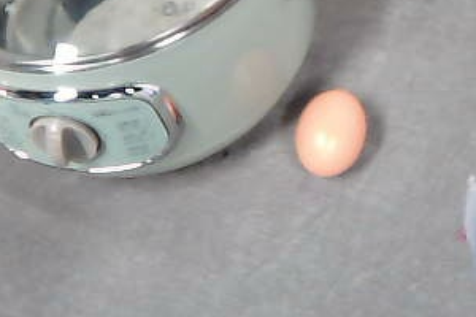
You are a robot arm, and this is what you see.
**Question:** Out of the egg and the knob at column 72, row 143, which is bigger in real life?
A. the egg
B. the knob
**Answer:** A

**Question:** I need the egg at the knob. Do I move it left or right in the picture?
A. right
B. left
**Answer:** B

